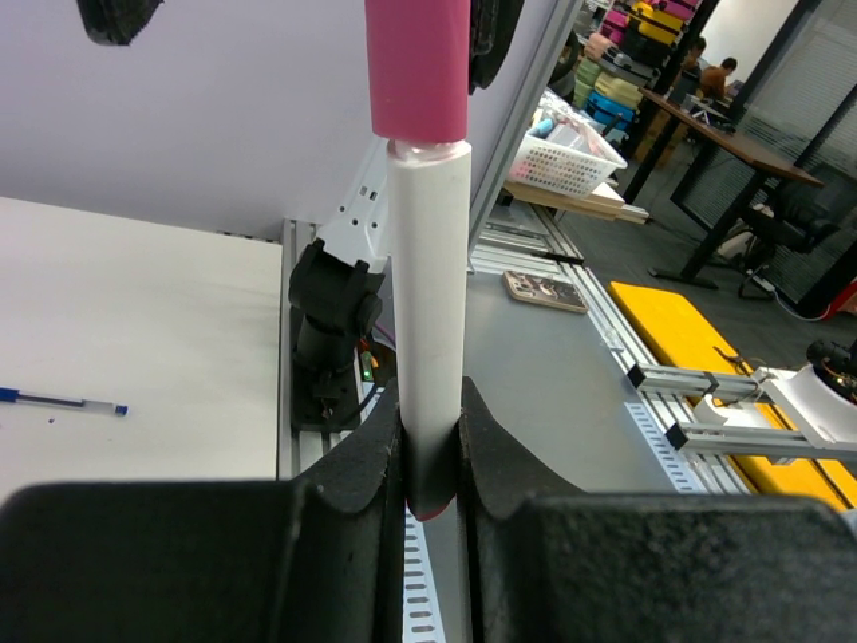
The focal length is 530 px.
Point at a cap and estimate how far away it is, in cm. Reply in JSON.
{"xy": [418, 67], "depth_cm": 6.9}
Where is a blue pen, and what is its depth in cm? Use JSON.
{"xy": [64, 401], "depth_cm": 45.8}
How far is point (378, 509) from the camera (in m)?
0.07
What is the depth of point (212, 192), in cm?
75.8
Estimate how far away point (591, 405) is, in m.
0.71
